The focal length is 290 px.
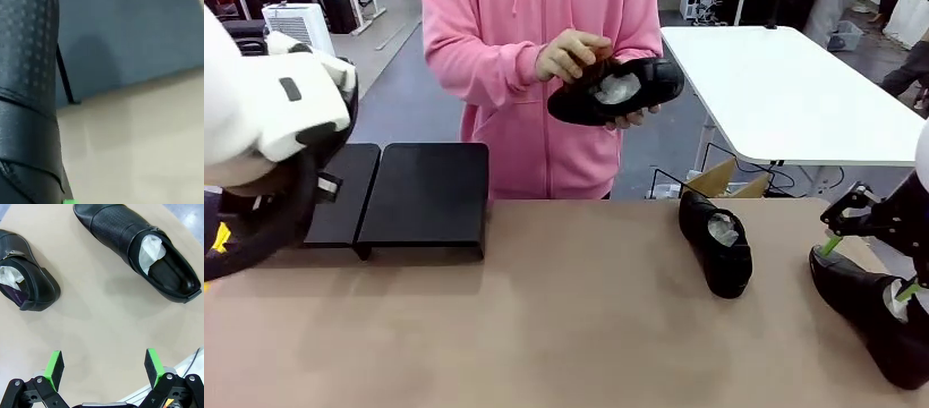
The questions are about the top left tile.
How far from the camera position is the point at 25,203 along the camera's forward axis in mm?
95

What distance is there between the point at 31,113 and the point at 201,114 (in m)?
0.360

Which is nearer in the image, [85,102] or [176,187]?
[176,187]

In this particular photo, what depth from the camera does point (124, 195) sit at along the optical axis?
41.3 cm

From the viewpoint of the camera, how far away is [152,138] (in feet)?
1.411

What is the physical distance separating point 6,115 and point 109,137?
1.159 ft

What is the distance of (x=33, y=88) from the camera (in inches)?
4.38

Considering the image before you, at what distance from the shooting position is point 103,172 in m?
0.432

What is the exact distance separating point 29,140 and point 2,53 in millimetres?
34

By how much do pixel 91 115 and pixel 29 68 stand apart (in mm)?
355

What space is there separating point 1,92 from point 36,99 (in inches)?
0.60

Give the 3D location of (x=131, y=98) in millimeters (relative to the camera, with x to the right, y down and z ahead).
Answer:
(45, -5, 457)

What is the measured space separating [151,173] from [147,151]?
3.3 centimetres

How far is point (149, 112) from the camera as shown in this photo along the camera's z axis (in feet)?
1.453

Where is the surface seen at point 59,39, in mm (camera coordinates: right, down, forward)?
(-59, -92, 422)

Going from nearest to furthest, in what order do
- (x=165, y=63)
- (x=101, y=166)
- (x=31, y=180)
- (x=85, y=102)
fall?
1. (x=31, y=180)
2. (x=165, y=63)
3. (x=101, y=166)
4. (x=85, y=102)

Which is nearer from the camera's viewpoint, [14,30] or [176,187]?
[14,30]

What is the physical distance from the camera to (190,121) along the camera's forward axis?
0.423 metres

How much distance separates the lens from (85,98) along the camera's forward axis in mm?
409

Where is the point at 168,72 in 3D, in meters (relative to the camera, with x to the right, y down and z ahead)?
(0.089, -0.040, 0.389)

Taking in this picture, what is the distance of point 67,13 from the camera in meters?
0.422

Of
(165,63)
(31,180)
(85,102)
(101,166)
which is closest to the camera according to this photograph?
(31,180)

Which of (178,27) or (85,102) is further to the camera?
(85,102)
